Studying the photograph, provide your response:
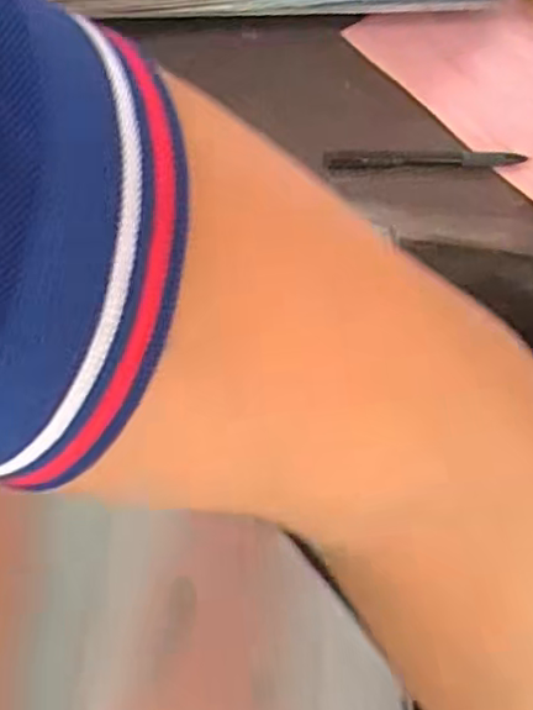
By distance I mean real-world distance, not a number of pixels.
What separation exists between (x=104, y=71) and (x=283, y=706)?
27.2cm

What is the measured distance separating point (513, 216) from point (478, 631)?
0.392m

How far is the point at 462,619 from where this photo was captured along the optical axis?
153 mm

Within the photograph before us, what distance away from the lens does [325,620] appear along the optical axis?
12.77 inches

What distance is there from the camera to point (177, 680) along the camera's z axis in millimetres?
321

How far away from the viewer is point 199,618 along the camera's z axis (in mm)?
326

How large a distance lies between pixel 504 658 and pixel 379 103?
43.9 cm

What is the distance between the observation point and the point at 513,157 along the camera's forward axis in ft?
1.695

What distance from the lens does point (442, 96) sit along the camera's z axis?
1.736 feet

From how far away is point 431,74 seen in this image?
53.4 centimetres

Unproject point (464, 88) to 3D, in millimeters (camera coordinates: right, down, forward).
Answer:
(141, -193, 535)

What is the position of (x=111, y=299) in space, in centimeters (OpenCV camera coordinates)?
(-2.4, -0.9, 11.2)

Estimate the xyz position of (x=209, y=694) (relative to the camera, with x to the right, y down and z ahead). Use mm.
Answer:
(-25, 127, 320)

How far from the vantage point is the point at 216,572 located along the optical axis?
0.327m

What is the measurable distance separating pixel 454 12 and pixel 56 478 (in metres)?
0.536

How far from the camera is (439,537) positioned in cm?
14.4
